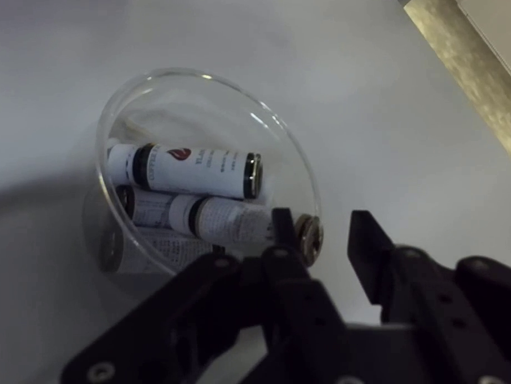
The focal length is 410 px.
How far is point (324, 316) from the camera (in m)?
0.091
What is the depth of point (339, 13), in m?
0.526
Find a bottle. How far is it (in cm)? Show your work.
Position in the image: (195, 171)
Endpoints: (182, 192), (186, 148)
Apparent size = √((186 - 182)² + (192 - 148)²) = 44 px
Physical size ≈ 2.2 cm
Depth = focal length · physical size / apparent size = 410 · 2.2 / 44 = 20.5 cm
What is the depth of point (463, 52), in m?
3.061
